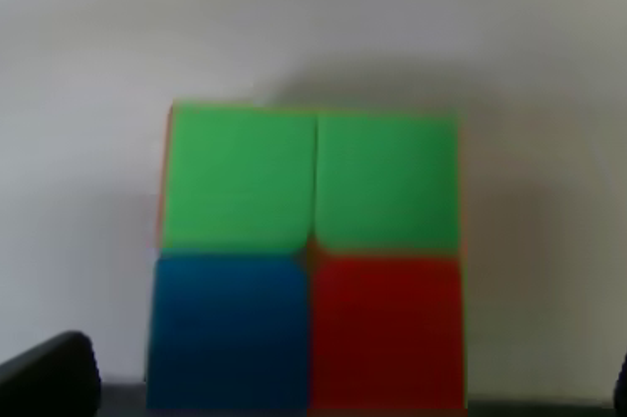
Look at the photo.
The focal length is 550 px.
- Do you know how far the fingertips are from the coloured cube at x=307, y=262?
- Around 22 millimeters
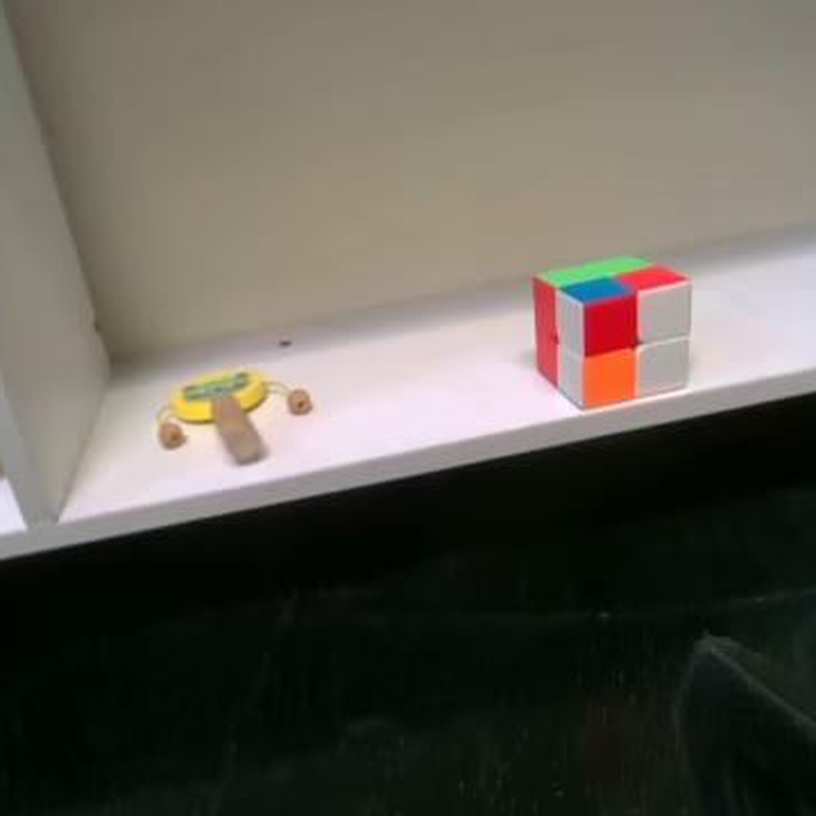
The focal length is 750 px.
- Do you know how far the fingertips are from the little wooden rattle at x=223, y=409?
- Around 278 millimeters
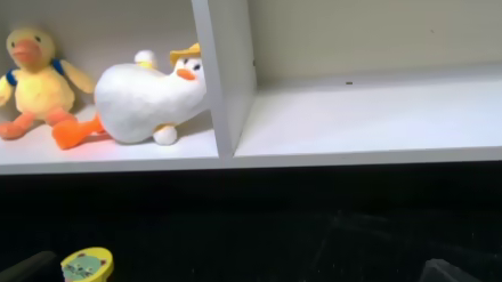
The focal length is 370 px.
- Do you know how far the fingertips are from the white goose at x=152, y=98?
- Around 273 millimeters
